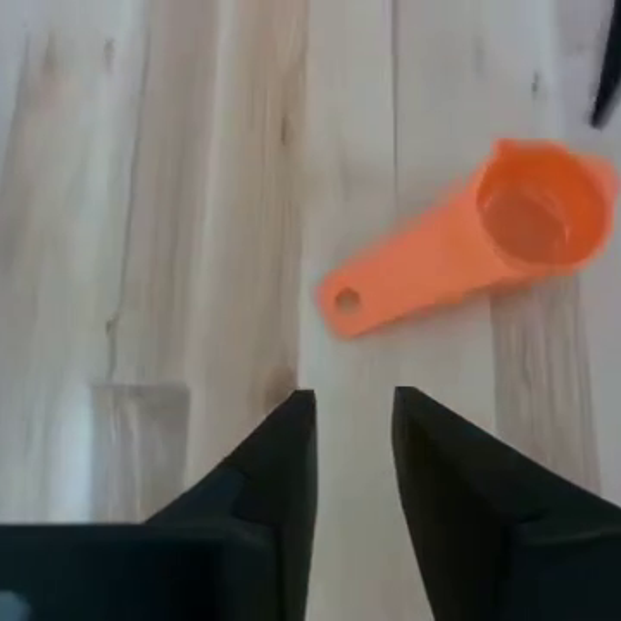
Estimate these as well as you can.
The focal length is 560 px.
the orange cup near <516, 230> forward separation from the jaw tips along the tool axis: 15.0 centimeters
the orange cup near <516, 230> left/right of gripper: right
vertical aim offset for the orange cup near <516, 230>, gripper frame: up by 0.7 centimeters
